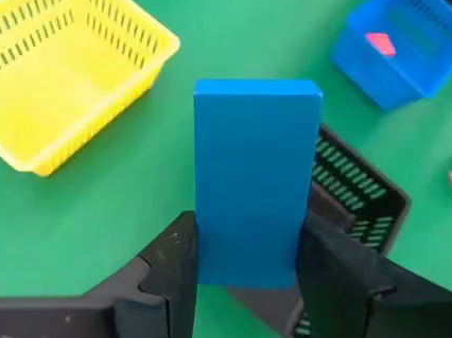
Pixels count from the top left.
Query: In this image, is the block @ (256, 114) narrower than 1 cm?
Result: no
